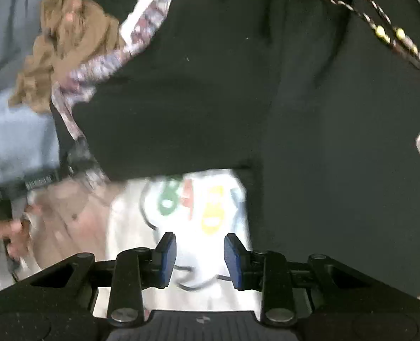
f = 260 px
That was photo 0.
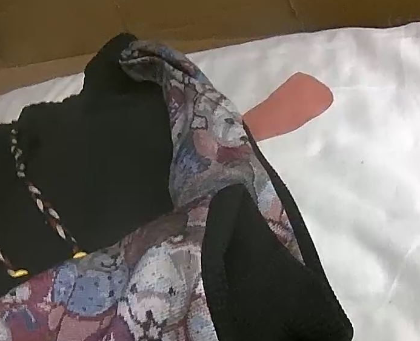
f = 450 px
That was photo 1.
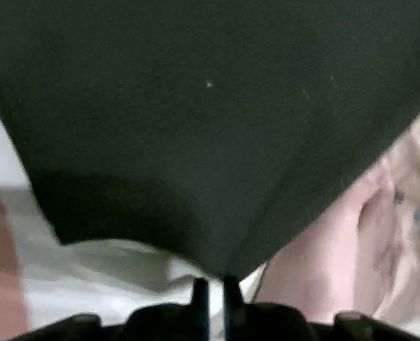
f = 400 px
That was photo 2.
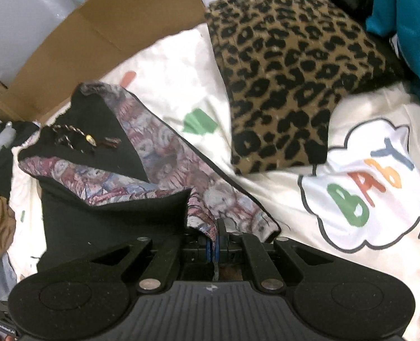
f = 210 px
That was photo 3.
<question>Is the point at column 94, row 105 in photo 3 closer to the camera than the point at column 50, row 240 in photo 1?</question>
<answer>nope</answer>
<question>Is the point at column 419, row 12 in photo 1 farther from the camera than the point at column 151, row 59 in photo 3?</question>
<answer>nope</answer>
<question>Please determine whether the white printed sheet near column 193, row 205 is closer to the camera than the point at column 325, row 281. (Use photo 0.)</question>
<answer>nope</answer>
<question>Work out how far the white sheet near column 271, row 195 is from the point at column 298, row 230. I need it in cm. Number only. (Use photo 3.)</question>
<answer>4.1</answer>
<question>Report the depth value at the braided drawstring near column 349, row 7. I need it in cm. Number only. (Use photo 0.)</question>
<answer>22.8</answer>
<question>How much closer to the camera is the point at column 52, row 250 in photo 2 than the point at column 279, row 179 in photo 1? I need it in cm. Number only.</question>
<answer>7.0</answer>
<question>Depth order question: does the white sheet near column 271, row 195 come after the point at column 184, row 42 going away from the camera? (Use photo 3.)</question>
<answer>nope</answer>
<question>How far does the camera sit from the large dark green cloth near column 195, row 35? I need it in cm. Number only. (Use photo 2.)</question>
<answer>13.6</answer>
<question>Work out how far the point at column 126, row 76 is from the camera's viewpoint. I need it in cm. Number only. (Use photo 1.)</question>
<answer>31.5</answer>
